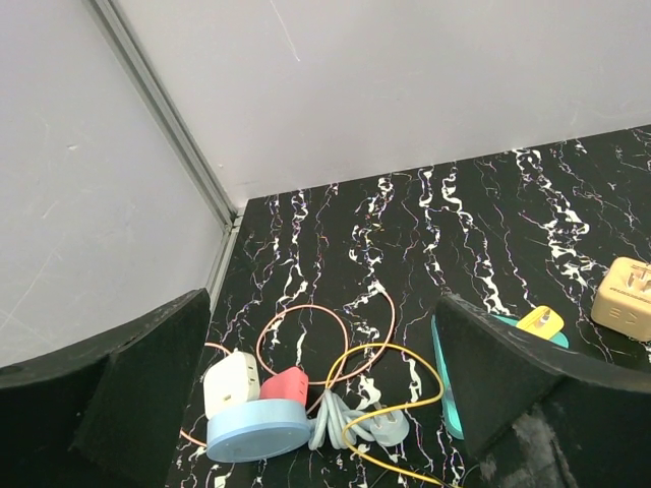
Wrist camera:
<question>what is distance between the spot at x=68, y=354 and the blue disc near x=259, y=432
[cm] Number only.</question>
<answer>31.1</answer>
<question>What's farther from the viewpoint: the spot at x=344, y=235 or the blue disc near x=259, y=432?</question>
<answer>spot at x=344, y=235</answer>
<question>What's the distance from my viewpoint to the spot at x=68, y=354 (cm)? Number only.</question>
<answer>8.3</answer>
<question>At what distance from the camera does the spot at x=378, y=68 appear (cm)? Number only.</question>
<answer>59.3</answer>
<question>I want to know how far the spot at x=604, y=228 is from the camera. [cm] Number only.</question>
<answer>51.5</answer>
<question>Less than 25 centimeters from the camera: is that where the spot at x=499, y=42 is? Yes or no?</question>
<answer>No</answer>
